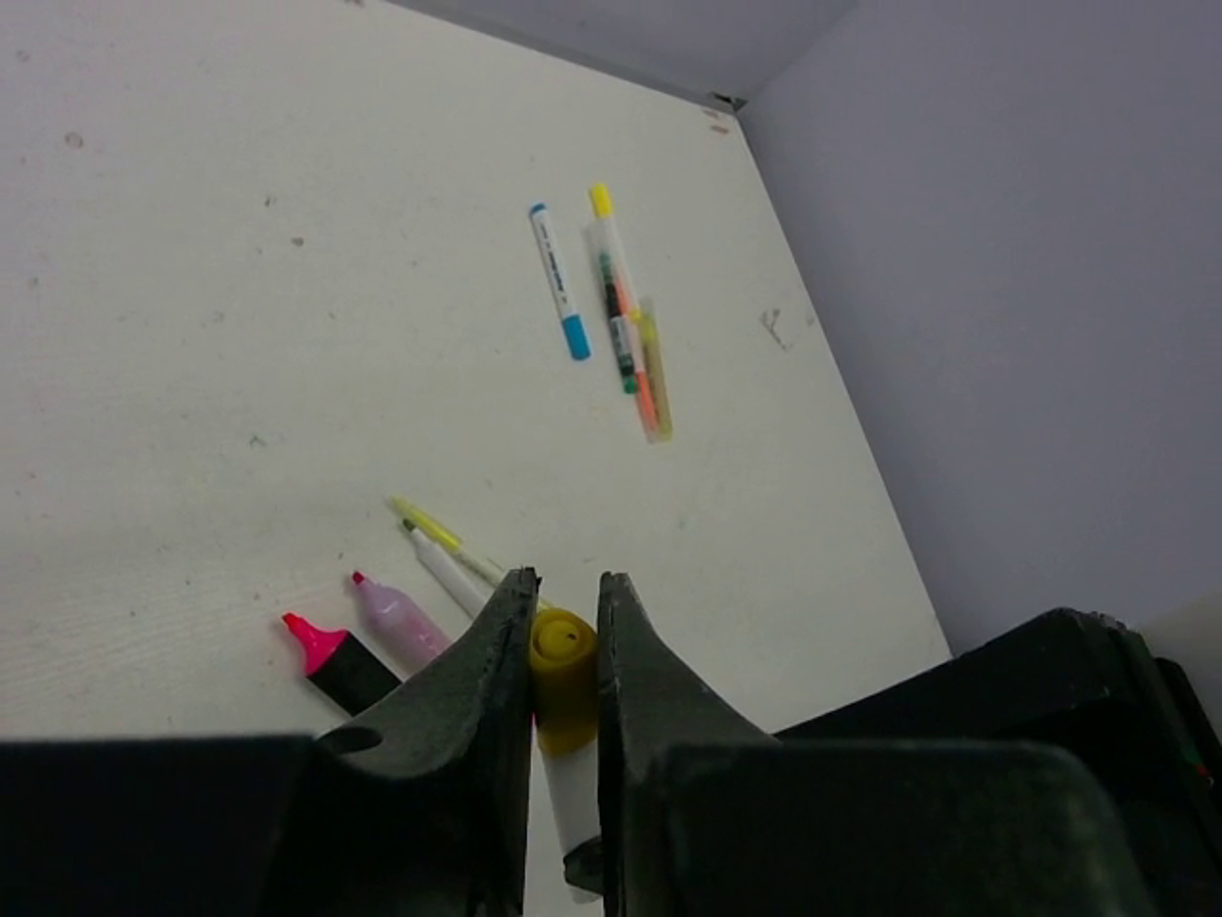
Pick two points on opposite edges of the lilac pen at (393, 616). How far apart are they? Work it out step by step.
True size ≈ 2.2 cm
Opposite edges: (377, 631), (411, 600)
Size in the image = sqrt((411 - 377)^2 + (631 - 600)^2) = 46 px
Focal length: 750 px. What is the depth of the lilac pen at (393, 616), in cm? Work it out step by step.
Depth = focal length * true size / size in the image = 750 * 2.2 / 46 = 35.9 cm
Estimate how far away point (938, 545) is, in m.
0.77
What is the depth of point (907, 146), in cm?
75.1
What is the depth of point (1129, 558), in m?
0.65
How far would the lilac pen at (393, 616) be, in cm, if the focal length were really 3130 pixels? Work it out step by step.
Depth = focal length * true size / size in the image = 3130 * 2.2 / 46 = 149.7 cm
